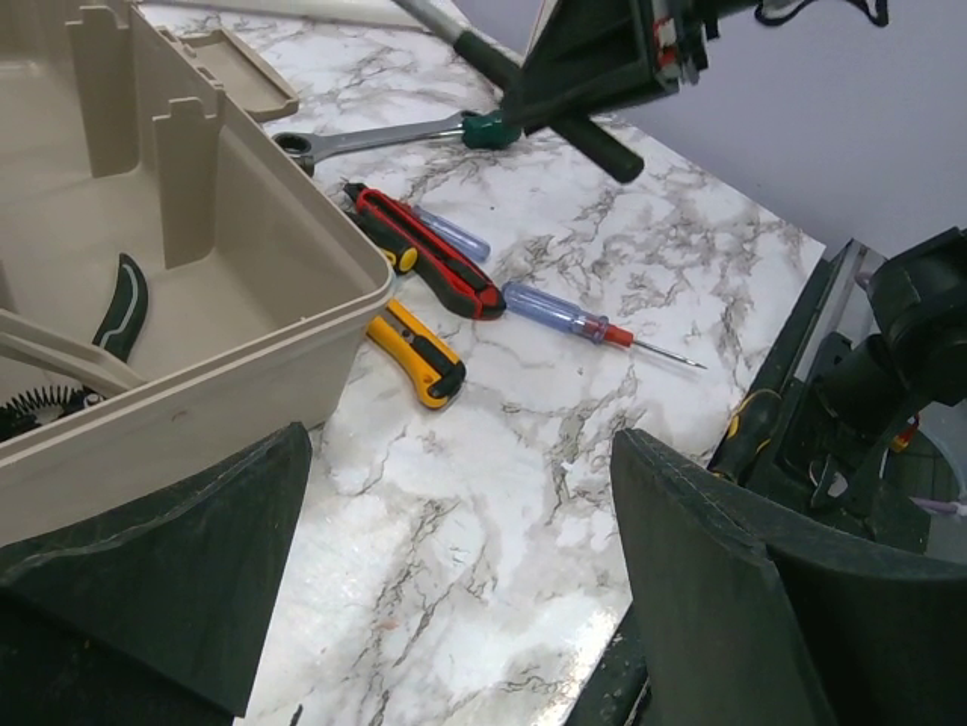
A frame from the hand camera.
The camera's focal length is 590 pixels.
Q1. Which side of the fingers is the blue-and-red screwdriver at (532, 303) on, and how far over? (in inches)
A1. To be in line with the blue-and-red screwdriver at (532, 303), the fingertips should slide 1.6 in right.

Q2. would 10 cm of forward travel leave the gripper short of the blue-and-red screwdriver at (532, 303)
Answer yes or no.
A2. yes

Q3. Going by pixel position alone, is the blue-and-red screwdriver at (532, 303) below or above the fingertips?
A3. In the picture, the blue-and-red screwdriver at (532, 303) is above the fingertips.

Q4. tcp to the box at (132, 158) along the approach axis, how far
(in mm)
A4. The fingertips would draw level with the box at (132, 158) after a forward move of 290 mm.

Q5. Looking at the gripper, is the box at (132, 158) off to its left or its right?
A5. The box at (132, 158) lies to the gripper's left.

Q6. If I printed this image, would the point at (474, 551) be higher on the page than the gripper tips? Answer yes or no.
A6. No.

